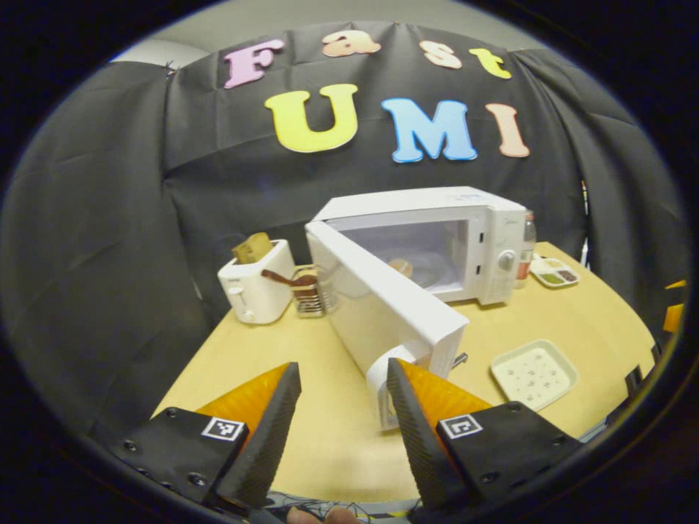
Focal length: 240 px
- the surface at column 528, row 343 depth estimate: 343 millimetres
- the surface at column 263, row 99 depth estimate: 645 millimetres
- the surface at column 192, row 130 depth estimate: 630 millimetres
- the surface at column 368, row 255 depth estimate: 269 millimetres
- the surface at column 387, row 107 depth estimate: 696 millimetres
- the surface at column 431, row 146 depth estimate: 767 millimetres
